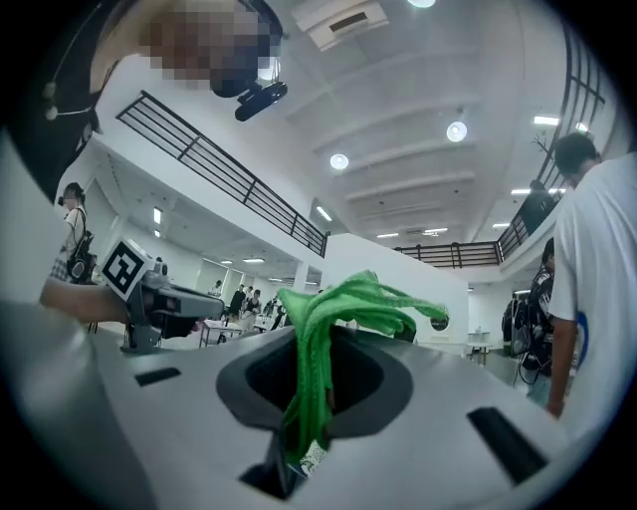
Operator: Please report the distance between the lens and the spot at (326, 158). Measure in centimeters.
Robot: About 491.6 centimeters from the camera.
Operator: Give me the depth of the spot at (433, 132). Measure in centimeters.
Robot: The camera is 316.2 centimeters from the spot at (433, 132).
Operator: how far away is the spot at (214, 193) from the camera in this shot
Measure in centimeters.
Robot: 222.9 centimeters from the camera.
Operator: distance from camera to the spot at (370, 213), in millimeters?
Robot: Roughly 7252 millimeters.
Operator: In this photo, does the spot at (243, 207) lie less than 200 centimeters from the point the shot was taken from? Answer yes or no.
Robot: no
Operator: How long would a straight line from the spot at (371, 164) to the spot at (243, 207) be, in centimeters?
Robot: Just about 470.4 centimeters.
